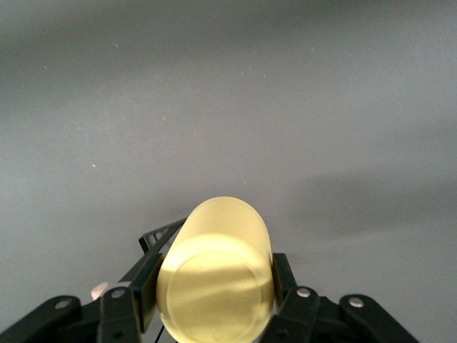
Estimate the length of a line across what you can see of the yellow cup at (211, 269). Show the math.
Real size ≈ 5.5 cm
Edge pixels: (160, 269), (271, 269)
Size in the image = 271 - 160 = 111 px
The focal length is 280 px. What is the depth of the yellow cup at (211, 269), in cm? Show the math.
Depth = focal length × real size / size in the image = 280 × 5.5 / 111 = 13.9 cm
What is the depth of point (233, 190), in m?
0.368
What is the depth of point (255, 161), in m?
0.355
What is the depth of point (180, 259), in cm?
13.3
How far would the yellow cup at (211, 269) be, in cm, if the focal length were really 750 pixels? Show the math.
Depth = focal length × real size / size in the image = 750 × 5.5 / 111 = 37.2 cm
